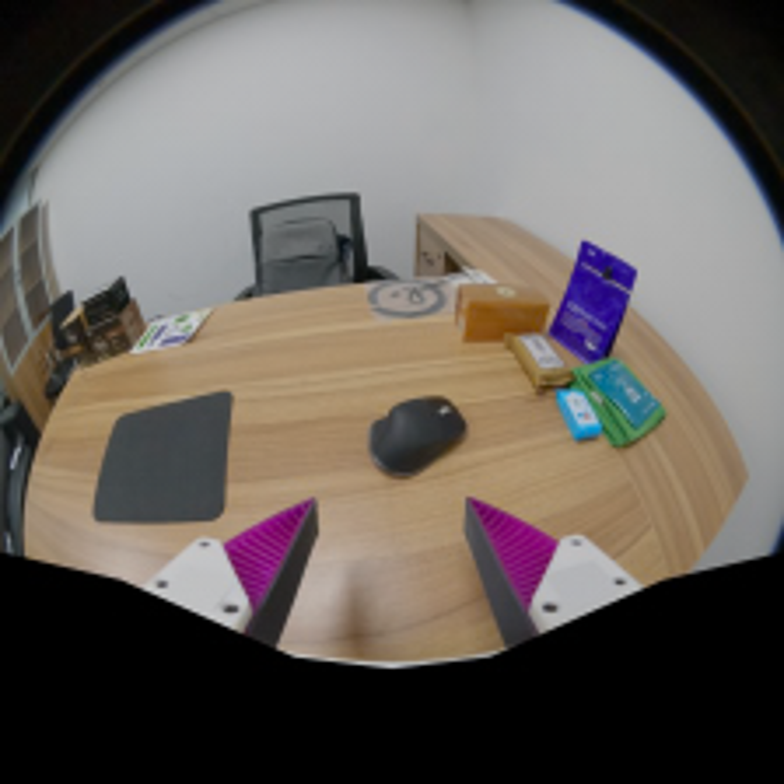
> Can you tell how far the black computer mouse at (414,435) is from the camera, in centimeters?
The black computer mouse at (414,435) sits about 31.8 centimeters away.
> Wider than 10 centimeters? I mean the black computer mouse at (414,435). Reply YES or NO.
NO.
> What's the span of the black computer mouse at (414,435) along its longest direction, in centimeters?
11.3 centimeters end to end.
